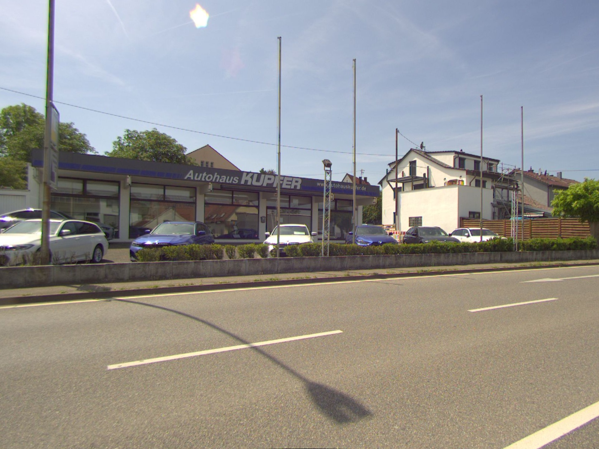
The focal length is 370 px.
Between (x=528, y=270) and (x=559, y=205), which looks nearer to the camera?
(x=528, y=270)

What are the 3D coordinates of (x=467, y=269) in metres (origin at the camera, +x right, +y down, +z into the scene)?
(5.89, 1.52, 12.79)

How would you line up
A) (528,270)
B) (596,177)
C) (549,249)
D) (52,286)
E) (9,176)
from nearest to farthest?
(52,286)
(528,270)
(549,249)
(596,177)
(9,176)

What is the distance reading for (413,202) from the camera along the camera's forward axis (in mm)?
34690

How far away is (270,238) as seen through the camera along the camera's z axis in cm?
1290

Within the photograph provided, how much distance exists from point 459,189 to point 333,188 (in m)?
13.4

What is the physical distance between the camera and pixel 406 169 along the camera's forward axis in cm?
4147

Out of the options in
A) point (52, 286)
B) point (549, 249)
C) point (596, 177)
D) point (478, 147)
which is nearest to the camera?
point (52, 286)

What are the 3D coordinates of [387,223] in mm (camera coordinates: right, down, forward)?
(9890, -129, 41121)

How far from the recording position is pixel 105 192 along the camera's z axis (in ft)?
64.7

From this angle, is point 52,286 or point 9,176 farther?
point 9,176

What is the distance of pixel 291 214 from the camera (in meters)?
29.3

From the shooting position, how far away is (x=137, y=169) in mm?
17901

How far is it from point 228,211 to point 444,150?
23.3 metres

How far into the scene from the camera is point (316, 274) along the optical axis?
33.3 feet

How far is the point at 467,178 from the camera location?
116 ft

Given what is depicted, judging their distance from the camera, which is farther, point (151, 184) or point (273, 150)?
point (151, 184)

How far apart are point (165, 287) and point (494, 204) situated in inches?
1627

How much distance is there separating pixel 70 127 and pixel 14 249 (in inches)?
1448

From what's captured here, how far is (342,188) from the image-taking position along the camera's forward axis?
24.1 m

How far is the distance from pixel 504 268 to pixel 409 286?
6.04 meters

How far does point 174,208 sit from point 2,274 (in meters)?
22.4

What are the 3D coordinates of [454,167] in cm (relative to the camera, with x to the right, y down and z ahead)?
(1527, -542, 3599)
